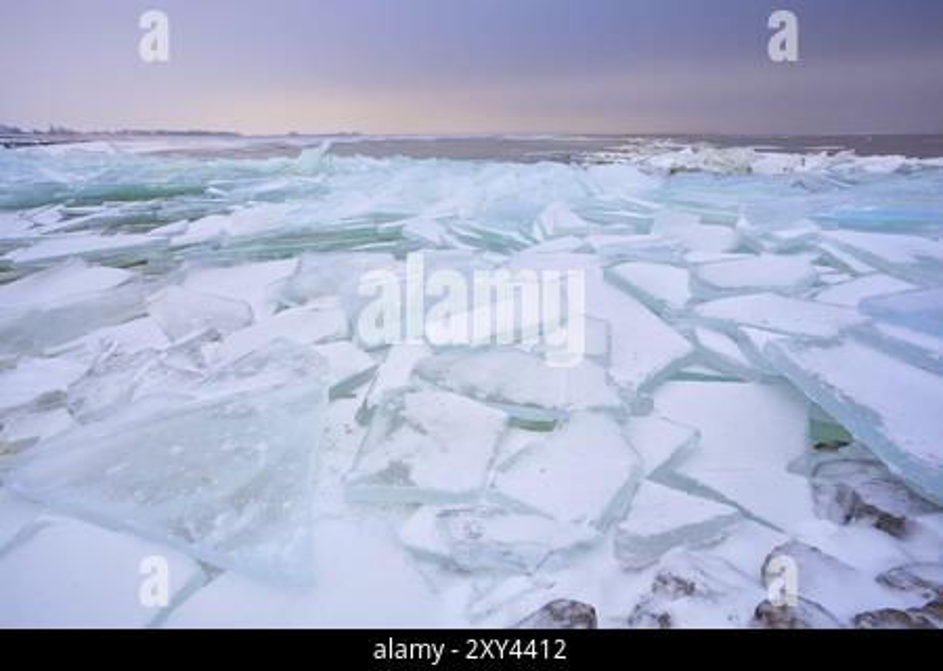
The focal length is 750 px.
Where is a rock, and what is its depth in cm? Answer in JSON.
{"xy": [696, 594], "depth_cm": 163.9}
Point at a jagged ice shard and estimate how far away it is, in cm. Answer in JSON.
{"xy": [204, 464], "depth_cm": 203.8}
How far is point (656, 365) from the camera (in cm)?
254.7
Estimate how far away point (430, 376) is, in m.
2.447
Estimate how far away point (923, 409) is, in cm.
207.9
